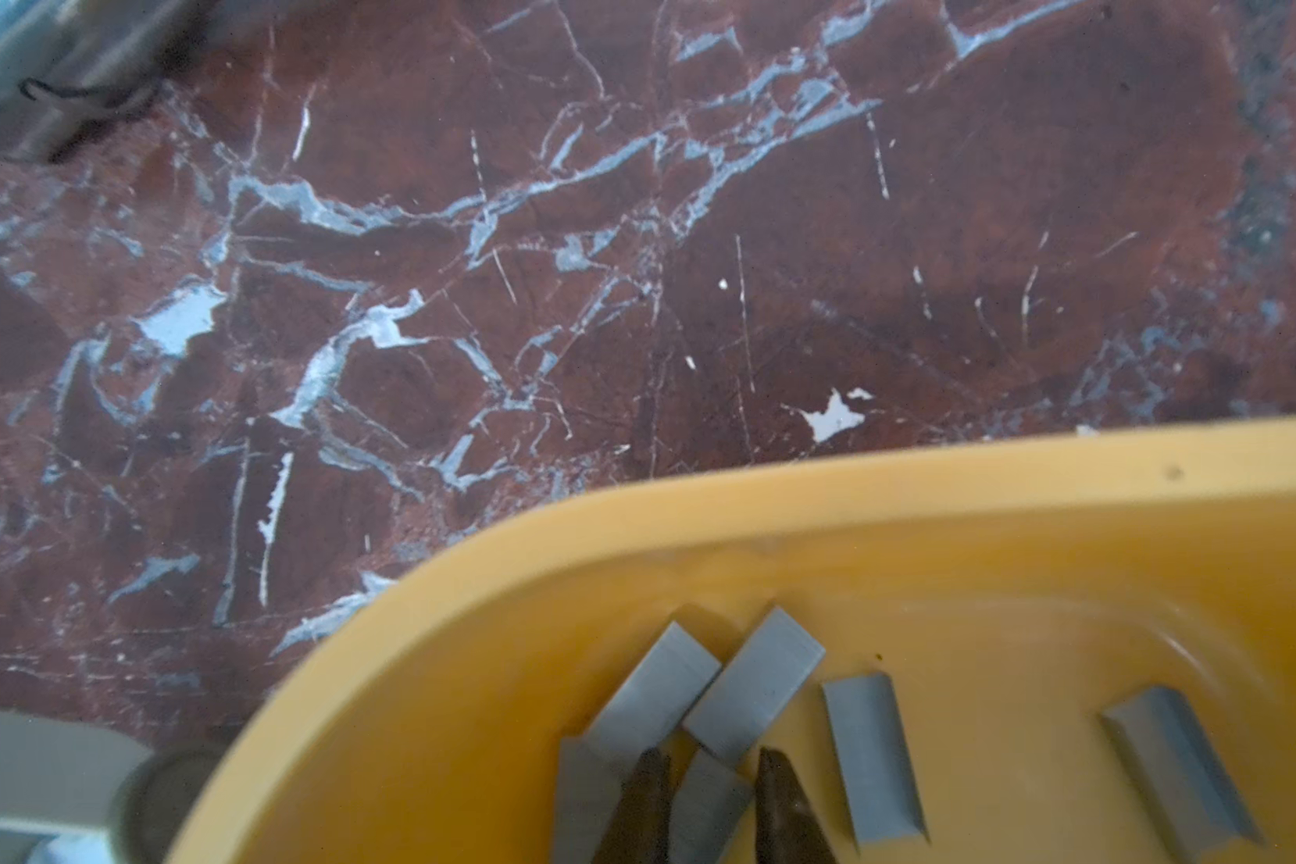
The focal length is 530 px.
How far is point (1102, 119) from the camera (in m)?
0.120
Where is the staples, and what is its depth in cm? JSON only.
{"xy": [872, 758], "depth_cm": 9.8}
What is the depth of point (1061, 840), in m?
0.096
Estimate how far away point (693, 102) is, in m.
0.127
